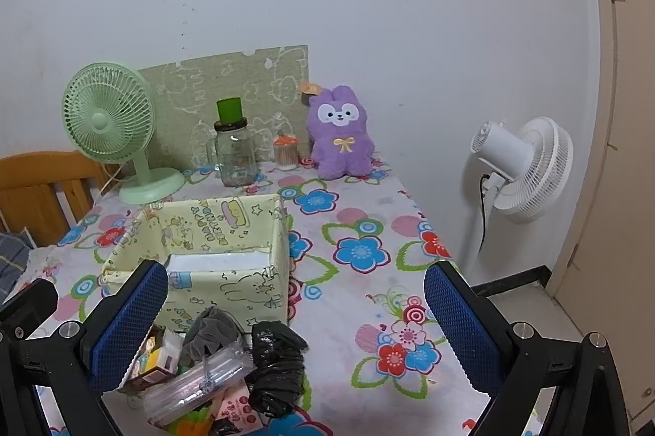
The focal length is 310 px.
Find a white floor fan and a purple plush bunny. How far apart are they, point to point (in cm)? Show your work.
White floor fan: pixel (531, 162), depth ≈ 59.2 cm
Purple plush bunny: pixel (335, 122), depth ≈ 65.8 cm
Offset in the image plane ≈ 49.1 cm
Depth offset = 65.8 − 59.2 = 6.6 cm
Straight-line distance = √(offset in the image plane² + depth offset²) = √(49.1² + 6.6²) = 49.5 cm
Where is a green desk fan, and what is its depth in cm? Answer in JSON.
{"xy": [109, 110], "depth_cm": 50.5}
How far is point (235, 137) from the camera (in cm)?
63.6
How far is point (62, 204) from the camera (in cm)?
82.5
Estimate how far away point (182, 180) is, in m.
0.719
